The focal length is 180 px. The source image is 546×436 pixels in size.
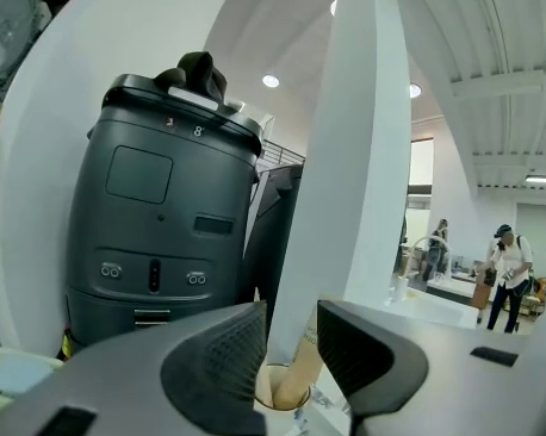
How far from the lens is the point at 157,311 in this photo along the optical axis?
43.7 cm

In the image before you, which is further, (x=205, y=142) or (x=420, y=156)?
(x=420, y=156)

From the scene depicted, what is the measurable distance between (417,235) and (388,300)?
5.219 m

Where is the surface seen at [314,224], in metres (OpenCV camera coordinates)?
(0.105, 0.017, 0.451)

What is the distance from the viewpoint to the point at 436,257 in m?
3.140

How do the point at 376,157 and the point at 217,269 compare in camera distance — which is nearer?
the point at 376,157

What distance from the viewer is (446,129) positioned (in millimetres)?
3604

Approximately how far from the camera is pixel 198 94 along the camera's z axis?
1.263 feet

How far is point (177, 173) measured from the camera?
17.56 inches

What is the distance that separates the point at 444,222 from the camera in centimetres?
325.6

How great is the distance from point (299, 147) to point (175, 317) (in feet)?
25.071

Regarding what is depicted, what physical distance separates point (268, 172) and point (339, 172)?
0.627m

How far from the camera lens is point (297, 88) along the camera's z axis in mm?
4953

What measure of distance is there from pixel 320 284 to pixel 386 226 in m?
0.210

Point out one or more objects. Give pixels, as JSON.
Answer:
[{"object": "tan handle", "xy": [304, 353]}, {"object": "tan cup", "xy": [283, 390]}]

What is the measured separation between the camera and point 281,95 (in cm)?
529.6

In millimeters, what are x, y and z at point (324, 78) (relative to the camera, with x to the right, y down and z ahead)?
(172, -500, 521)

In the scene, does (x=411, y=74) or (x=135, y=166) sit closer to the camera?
(x=135, y=166)
